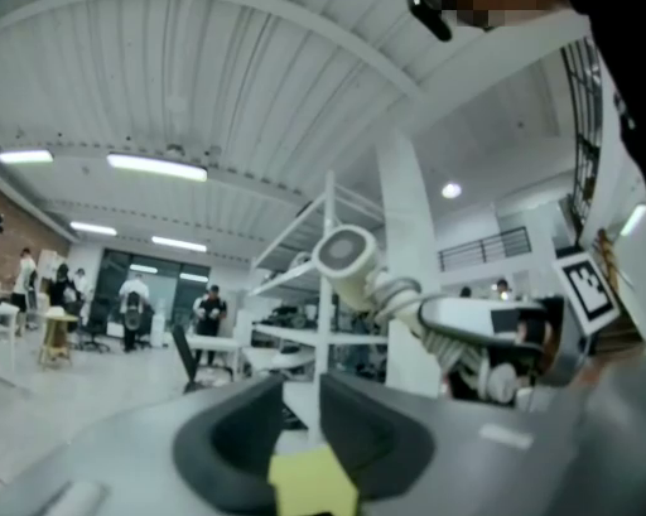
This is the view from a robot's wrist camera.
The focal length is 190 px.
Query: Which is closer: the spot at (221, 155), the spot at (327, 232)?
Result: The spot at (327, 232).
Query: how far away is the spot at (396, 258) from the camera in this shot
(Unit: feet) No need to be exact.
Result: 4 ft.
Query: how about the spot at (367, 159), is it farther than 3.1 ft from the camera
Return a boolean.
Result: True
Query: Find the distance between the spot at (327, 232) and the spot at (367, 159). (Unit: feet) No need to be exact.
Result: 5 ft.
Query: Looking at this photo, what's the depth of the spot at (396, 174)? (Unit: feet) No need to be exact.
Result: 4 ft.
Query: Does the spot at (395, 374) fall at a range of less than 6 ft from the camera? Return a boolean.
Result: True
Query: Estimate the true distance between the spot at (396, 258) and the spot at (221, 155). (Unit: feet) No need to be exact.
Result: 7 ft.
Query: Let me know the depth of the spot at (251, 145). (Unit: feet) No need to be exact.
Result: 6 ft.
